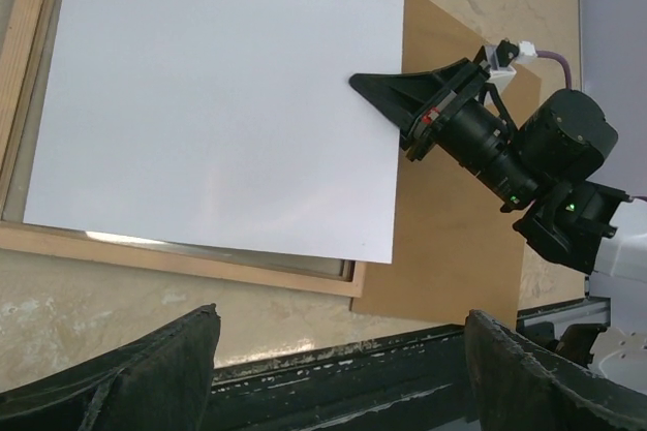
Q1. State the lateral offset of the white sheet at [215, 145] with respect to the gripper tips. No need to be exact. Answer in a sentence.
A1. The arm's lateral step to align the jaws with the white sheet at [215, 145] is 13 centimetres to the left.

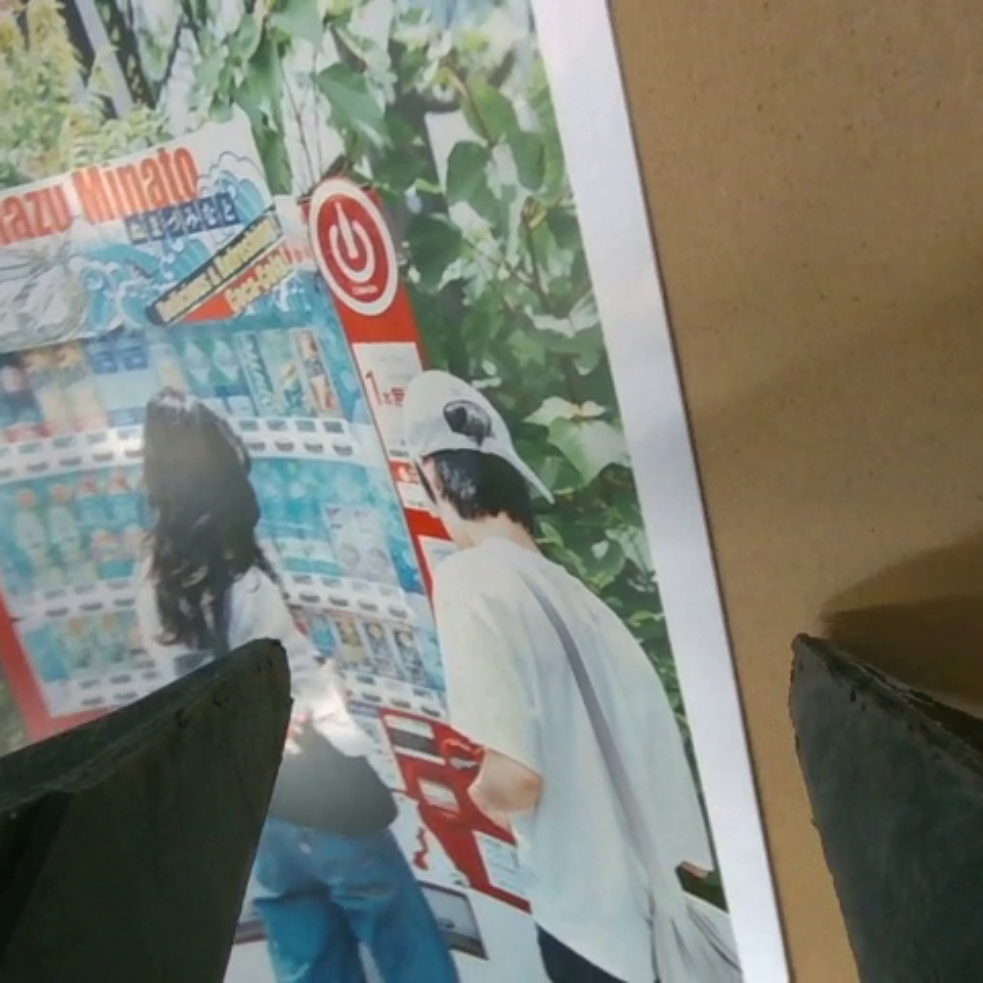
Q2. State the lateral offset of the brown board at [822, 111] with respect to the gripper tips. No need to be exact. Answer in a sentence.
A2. The arm's lateral step to align the jaws with the brown board at [822, 111] is 4 centimetres to the right.

